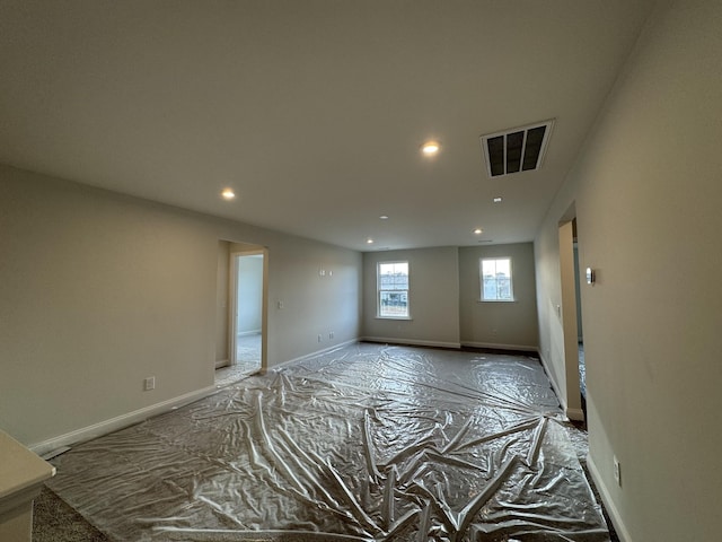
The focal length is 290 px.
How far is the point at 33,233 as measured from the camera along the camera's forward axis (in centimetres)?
241

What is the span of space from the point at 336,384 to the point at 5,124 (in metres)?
3.94

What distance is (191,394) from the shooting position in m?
3.58

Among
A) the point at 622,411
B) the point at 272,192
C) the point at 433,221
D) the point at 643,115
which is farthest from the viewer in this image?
the point at 433,221

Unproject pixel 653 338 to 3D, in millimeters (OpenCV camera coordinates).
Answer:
(1195, 274, 1170)

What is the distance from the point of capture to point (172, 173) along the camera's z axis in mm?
2488

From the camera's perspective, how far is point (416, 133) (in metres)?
1.87

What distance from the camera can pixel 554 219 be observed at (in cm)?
328

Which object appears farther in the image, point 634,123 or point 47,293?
point 47,293

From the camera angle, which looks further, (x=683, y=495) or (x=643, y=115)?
(x=643, y=115)

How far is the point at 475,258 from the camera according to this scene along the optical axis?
6.92 metres

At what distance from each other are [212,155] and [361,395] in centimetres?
317

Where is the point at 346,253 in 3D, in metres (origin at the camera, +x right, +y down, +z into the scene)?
(-0.35, -0.43, 7.10)

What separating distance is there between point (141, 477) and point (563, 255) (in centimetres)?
431

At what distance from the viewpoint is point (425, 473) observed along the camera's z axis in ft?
7.16

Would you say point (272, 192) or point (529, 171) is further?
point (272, 192)

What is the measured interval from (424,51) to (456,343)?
253 inches

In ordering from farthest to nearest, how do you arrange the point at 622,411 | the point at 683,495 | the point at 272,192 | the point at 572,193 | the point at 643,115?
the point at 272,192 > the point at 572,193 > the point at 622,411 > the point at 643,115 > the point at 683,495

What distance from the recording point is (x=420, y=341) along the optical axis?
7098mm

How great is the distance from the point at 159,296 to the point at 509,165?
386cm

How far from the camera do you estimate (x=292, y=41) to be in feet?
3.84

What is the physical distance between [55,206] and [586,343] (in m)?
4.60

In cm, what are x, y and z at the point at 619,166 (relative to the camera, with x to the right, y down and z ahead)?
(130, -52, 143)
